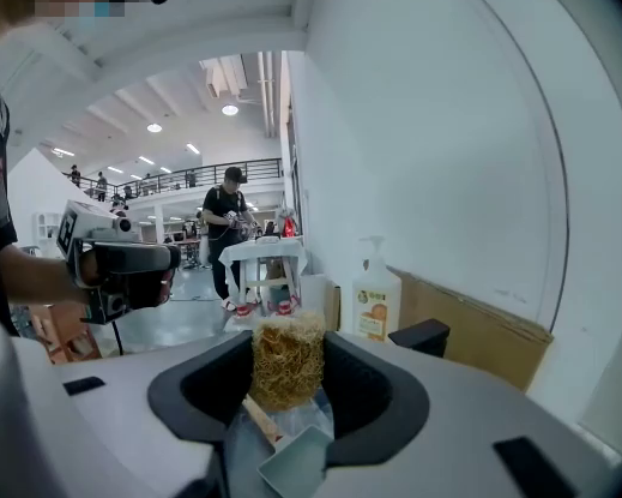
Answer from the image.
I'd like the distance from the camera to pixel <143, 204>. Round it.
About 16 ft.
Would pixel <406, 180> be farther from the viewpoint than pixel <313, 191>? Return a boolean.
False
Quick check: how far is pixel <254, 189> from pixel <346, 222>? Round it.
About 18 ft.
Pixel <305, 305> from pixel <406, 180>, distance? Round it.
About 4 ft.
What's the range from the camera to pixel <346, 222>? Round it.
About 3 ft.
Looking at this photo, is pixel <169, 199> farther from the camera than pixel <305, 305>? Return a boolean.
True
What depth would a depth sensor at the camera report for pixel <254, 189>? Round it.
About 19 ft.
